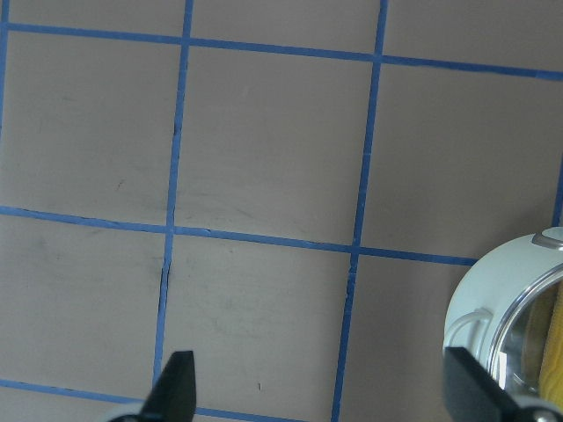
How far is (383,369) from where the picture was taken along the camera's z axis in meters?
0.526

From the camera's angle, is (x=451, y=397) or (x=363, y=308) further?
(x=363, y=308)

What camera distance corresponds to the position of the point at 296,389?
0.534 m

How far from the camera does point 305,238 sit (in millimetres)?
520

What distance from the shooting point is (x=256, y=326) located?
531mm

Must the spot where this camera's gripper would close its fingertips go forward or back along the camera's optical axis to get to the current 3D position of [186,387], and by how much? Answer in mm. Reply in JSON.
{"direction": "back", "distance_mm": 27}

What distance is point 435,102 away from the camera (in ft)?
1.644

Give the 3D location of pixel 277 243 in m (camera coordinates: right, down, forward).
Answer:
(-0.010, 0.043, 0.523)

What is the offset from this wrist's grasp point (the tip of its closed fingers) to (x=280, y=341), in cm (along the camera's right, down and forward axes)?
(-1.9, 11.3, 37.0)

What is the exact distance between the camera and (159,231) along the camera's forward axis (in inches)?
20.85

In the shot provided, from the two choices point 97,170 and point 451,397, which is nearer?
point 451,397

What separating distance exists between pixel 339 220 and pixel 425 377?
0.762ft

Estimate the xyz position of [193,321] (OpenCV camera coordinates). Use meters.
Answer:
(-0.120, 0.146, 0.535)

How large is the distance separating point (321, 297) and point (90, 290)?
306 mm

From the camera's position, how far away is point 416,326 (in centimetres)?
52.0

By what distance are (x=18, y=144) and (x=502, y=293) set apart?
0.602 meters

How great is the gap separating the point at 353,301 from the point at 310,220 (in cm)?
11.9

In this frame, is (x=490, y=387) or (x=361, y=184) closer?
(x=490, y=387)

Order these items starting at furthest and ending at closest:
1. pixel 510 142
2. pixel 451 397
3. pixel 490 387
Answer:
pixel 510 142 → pixel 451 397 → pixel 490 387

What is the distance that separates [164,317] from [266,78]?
1.106 feet

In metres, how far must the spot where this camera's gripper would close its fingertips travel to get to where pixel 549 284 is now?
0.321

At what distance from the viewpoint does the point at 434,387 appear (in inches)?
20.64

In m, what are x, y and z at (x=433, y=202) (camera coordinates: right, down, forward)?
(0.185, -0.010, 0.509)

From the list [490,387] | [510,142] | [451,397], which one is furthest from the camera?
[510,142]

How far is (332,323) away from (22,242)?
0.425m

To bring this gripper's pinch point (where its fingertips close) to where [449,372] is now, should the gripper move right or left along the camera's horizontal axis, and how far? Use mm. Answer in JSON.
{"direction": "right", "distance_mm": 45}

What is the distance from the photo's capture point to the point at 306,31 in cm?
50.3
